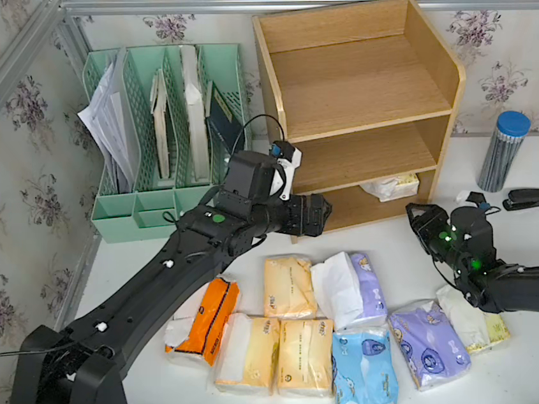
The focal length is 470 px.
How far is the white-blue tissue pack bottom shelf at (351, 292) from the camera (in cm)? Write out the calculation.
True span ~ 11.0 cm
Edges: (325, 303), (377, 282)
Apparent span = sqrt((377 - 325)**2 + (303 - 282)**2) = 56 px
Distance from the camera = focal length * true span / apparent span = 470 * 11.0 / 56 = 92.3 cm
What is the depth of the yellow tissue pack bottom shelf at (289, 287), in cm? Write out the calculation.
True span ~ 12.7 cm
Edges: (289, 256), (289, 318)
Apparent span = 318 - 256 = 62 px
Distance from the camera = focal length * true span / apparent span = 470 * 12.7 / 62 = 96.3 cm
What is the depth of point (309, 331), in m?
0.845
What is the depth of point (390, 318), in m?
0.878
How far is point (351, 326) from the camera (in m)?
0.863
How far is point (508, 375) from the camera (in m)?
0.850
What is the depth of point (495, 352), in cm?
86.2
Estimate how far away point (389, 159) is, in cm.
95.5
